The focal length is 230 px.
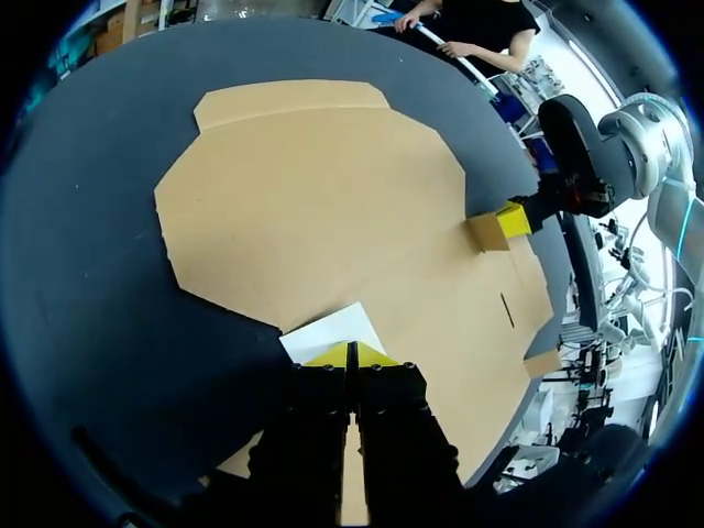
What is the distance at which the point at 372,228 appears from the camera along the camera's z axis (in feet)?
0.48

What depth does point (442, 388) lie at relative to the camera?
0.14 metres

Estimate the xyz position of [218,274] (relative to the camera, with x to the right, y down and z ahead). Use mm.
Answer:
(-66, 8, 100)

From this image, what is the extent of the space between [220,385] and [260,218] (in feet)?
0.29

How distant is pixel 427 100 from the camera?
0.26 m

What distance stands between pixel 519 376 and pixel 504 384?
38 mm

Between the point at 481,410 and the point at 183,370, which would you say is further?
the point at 481,410

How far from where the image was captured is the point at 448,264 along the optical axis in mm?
170

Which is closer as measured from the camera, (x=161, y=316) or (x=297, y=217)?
(x=161, y=316)

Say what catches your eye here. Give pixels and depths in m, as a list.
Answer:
- box (320, 210): 0.135 m

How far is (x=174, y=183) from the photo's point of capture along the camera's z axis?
0.10 meters

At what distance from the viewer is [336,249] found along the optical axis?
13.2 centimetres

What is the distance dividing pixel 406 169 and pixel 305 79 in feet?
0.43

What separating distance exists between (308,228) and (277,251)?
0.02 meters

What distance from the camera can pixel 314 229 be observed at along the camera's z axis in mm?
130

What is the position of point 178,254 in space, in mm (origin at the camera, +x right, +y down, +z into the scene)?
(-87, -2, 92)

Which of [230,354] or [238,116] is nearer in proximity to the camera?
[230,354]

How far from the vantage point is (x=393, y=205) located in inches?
6.35
